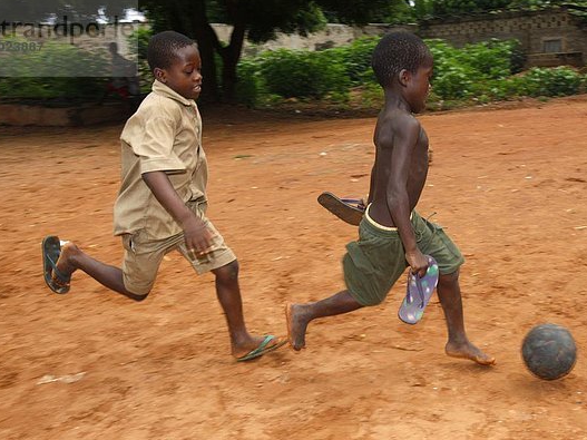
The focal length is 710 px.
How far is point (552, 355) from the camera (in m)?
2.824
